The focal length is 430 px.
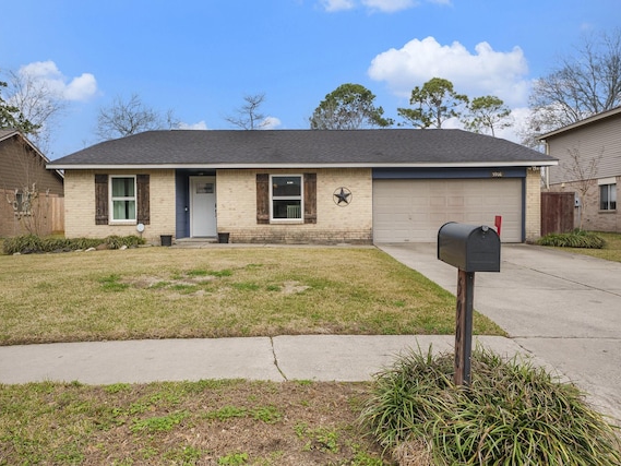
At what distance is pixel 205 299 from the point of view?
6.20m

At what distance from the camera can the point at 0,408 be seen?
2862mm

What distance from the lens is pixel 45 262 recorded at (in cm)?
1068

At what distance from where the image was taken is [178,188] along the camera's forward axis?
51.5 ft

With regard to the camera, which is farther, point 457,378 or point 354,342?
point 354,342

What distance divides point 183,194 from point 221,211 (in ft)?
6.04

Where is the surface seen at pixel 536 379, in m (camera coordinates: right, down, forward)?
(1.38, 0.89, 2.62)

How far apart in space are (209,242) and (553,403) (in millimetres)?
13970

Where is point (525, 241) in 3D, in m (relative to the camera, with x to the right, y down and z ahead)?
(7.81, 0.32, 15.58)

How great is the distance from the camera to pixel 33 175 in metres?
24.0

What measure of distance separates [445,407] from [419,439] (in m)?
0.24

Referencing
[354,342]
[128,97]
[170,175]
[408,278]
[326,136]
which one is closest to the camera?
[354,342]

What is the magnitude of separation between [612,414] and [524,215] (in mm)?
14027

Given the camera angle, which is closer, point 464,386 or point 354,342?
point 464,386

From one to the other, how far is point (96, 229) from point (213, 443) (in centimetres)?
1489

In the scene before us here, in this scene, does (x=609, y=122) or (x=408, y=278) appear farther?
(x=609, y=122)

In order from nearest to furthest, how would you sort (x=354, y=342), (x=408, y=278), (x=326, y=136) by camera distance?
1. (x=354, y=342)
2. (x=408, y=278)
3. (x=326, y=136)

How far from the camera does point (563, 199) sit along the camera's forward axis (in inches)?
623

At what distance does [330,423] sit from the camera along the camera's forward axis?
105 inches

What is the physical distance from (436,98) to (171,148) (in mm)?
31060

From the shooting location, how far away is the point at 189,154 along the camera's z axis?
15.7m

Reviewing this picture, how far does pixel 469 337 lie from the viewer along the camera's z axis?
2.52 metres

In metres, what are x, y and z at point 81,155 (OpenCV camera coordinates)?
(-8.40, -2.84, 15.61)
